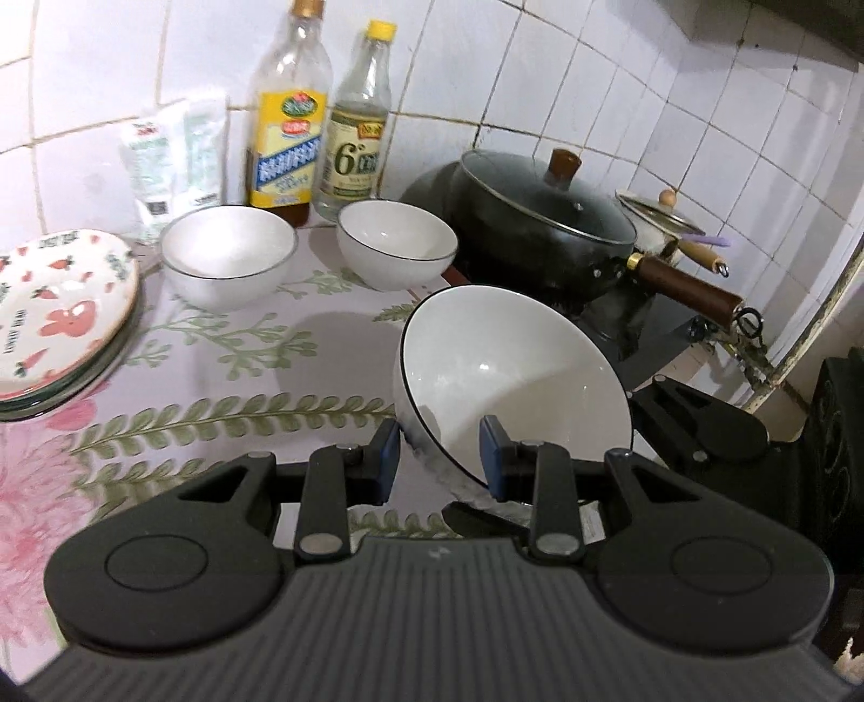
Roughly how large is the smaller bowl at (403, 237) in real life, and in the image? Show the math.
Actual span ~ 11.6 cm
Opposite edges: (338, 245), (457, 245)
Span in pixels = 457 - 338 = 119 px
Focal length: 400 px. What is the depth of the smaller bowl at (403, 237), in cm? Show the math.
Distance = focal length * actual span / span in pixels = 400 * 11.6 / 119 = 39.0 cm
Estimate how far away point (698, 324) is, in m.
0.73
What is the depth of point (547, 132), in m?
0.66
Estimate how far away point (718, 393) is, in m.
0.86
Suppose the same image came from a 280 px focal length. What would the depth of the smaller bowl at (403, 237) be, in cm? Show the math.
Distance = focal length * actual span / span in pixels = 280 * 11.6 / 119 = 27.3 cm
